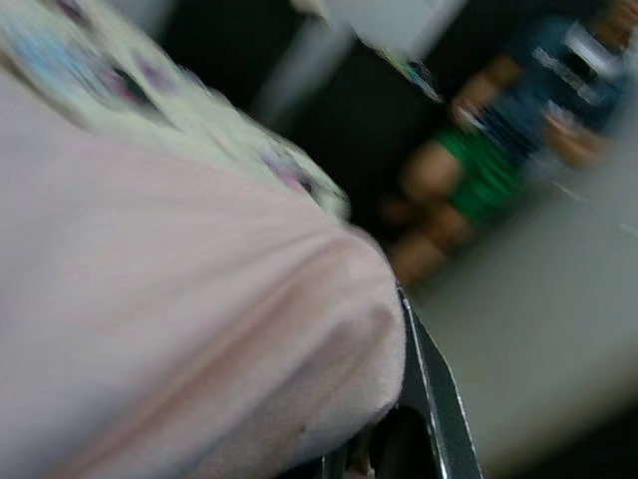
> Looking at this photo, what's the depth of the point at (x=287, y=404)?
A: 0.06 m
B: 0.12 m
A: 0.06 m
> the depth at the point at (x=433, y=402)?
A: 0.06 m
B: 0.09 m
A: 0.06 m
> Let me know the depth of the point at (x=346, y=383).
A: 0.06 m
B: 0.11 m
A: 0.06 m
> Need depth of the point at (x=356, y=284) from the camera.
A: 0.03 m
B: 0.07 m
B: 0.07 m
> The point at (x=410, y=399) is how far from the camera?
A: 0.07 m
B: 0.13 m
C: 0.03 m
A: 0.07 m
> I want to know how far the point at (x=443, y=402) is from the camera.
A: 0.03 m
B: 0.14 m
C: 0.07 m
C: 0.07 m
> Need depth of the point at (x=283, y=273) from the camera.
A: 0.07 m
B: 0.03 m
A: 0.07 m
